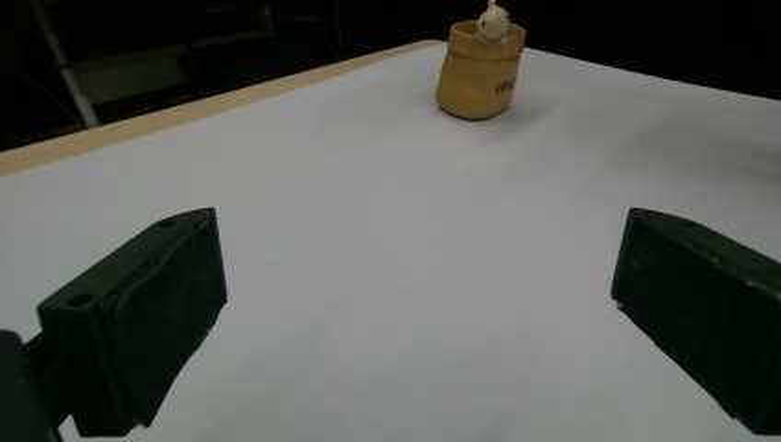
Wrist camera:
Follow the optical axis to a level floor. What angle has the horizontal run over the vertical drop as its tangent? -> 52°.
